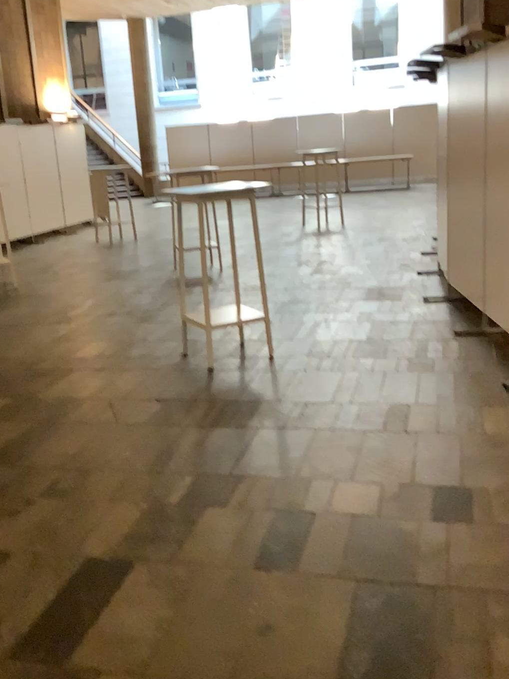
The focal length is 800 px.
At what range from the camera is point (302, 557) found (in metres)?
2.96

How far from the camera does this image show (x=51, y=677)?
2.37 metres

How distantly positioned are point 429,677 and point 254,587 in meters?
0.70

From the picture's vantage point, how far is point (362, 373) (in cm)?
499

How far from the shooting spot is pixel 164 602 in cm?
271

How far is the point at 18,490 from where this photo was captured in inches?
145

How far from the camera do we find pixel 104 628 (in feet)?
8.49

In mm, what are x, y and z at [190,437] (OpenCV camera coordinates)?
(-339, 518, 4214)

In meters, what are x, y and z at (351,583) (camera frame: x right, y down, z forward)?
(0.33, 0.83, 2.77)

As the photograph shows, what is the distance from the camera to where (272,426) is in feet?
14.1

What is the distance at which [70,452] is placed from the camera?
4101mm

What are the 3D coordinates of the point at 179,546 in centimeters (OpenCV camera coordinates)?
(-29, 80, 309)

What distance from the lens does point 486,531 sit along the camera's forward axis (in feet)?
10.1
